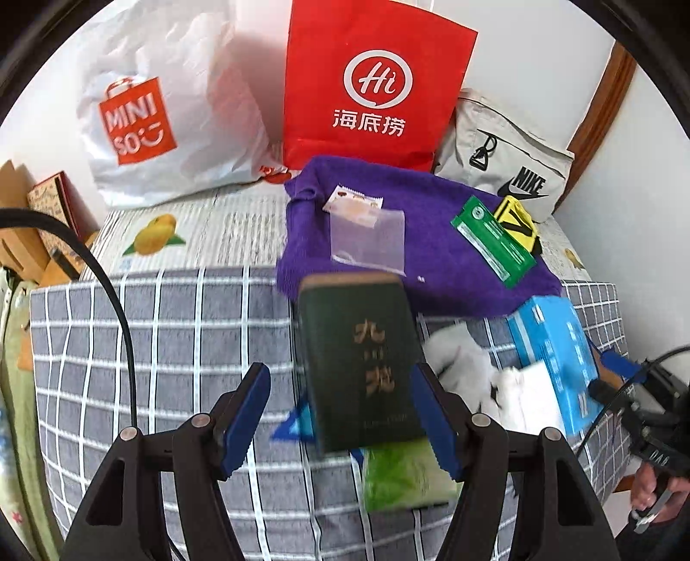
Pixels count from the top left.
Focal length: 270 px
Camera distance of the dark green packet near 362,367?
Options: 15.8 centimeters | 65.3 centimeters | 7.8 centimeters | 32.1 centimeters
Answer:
15.8 centimeters
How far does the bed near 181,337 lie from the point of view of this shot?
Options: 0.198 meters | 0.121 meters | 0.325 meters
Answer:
0.198 meters
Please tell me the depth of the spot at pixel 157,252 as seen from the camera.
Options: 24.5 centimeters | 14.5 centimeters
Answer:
24.5 centimeters
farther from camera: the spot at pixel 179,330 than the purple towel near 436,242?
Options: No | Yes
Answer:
No
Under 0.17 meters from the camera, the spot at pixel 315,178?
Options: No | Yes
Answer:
No
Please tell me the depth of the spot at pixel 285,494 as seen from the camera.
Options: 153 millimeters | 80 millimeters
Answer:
153 millimeters
